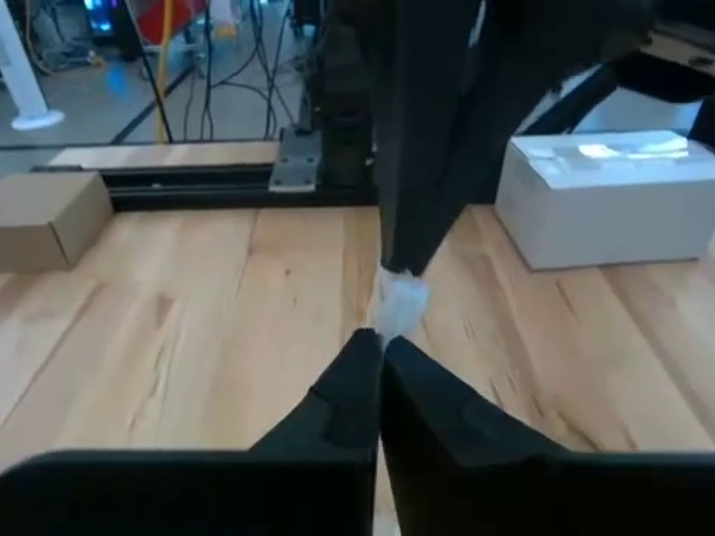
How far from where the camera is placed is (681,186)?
0.39 m

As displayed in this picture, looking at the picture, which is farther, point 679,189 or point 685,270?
point 685,270

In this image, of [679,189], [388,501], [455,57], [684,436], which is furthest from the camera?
[679,189]

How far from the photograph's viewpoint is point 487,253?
0.45 meters

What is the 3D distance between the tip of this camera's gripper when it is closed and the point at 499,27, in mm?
84

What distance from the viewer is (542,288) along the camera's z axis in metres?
0.41

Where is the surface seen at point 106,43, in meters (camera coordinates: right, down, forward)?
(-2.104, -1.878, 3.920)

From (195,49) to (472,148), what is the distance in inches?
158.53

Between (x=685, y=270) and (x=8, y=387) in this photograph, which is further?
(x=685, y=270)

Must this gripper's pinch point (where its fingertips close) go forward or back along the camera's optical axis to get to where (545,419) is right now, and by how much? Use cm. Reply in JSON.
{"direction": "forward", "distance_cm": 19.4}

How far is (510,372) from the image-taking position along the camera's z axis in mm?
334

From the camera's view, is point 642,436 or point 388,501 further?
point 642,436

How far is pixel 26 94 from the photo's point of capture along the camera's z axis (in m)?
2.79

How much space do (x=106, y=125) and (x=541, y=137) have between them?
3.00 meters

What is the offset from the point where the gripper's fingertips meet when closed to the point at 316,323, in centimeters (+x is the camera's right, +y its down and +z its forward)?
(-3.7, 2.3, 26.5)

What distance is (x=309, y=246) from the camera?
46.0 cm

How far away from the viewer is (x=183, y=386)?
1.069ft

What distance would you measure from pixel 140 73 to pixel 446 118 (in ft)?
13.90

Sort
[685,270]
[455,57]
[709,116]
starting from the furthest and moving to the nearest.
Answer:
1. [709,116]
2. [685,270]
3. [455,57]

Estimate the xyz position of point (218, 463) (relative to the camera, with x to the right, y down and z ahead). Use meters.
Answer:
(-0.010, 0.014, 0.034)

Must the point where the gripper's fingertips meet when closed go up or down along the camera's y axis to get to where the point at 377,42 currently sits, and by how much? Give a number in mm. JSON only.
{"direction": "up", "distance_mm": 77}

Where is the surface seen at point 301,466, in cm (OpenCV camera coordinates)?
(-0.4, 1.4, 3.4)

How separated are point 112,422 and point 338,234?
258 mm

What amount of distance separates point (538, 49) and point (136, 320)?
1.164ft

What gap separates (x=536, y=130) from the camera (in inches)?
18.85

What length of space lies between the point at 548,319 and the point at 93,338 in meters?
0.35

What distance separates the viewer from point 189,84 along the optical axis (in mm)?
3316
